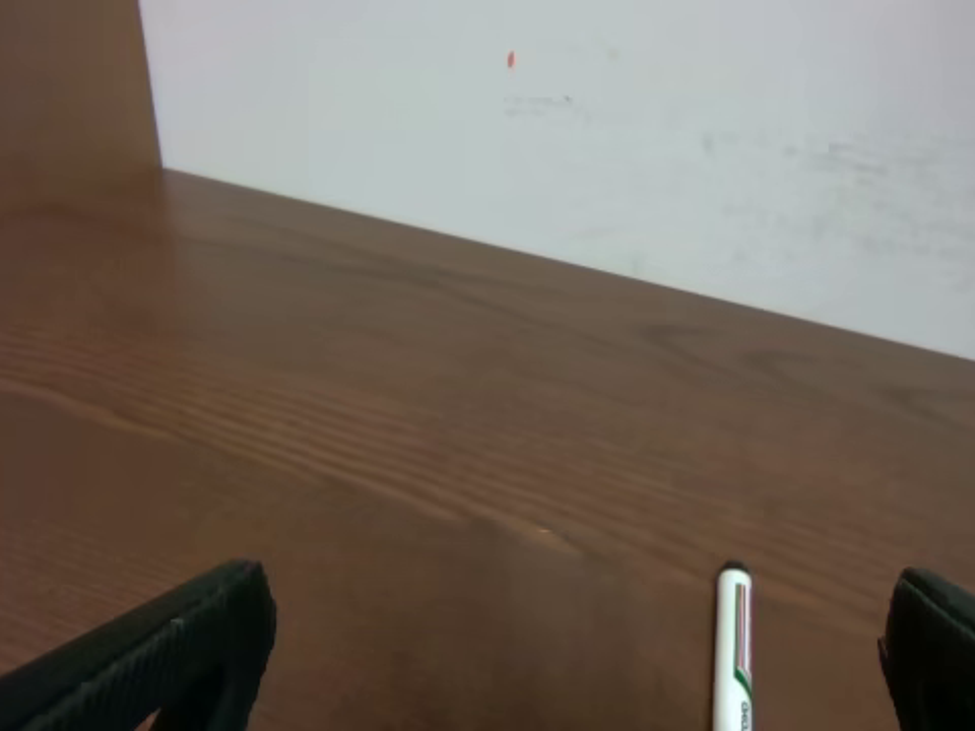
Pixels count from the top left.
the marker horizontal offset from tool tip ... right by 0.06m
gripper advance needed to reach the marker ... 0.11m
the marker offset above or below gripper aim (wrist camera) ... down by 0.16m
